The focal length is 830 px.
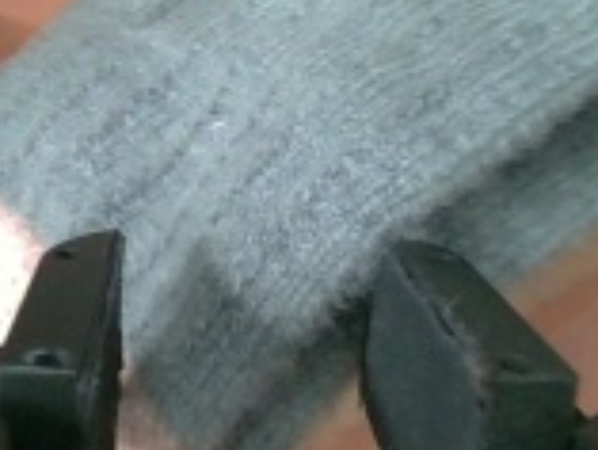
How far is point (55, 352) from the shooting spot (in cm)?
7.1

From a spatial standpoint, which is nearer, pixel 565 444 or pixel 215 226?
pixel 565 444

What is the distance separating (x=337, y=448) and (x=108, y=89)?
0.09 m

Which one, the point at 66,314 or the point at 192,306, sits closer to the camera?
the point at 66,314

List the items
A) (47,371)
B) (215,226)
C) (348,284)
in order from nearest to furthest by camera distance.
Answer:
1. (47,371)
2. (348,284)
3. (215,226)

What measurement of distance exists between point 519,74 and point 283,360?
5.4 centimetres

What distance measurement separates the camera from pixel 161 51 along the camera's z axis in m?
0.15

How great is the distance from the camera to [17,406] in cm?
6.8

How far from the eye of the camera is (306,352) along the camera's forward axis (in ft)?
0.39

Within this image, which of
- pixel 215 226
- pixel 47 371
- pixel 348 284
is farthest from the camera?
pixel 215 226

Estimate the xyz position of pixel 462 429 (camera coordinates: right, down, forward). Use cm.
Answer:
(1.4, 1.7, 7.4)

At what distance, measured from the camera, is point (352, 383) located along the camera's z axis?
0.395ft

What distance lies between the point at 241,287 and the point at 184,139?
1.13 inches

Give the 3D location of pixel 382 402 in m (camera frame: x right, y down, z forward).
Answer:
(0.009, 0.020, 0.094)

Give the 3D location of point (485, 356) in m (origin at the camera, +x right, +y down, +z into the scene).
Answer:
(0.015, 0.011, 0.072)

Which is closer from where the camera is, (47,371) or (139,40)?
(47,371)

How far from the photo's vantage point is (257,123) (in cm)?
13.5

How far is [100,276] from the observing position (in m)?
0.09

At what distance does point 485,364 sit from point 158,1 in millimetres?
108

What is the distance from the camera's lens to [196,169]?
0.13 metres

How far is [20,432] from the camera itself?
6.8 cm

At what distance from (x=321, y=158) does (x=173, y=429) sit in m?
0.05
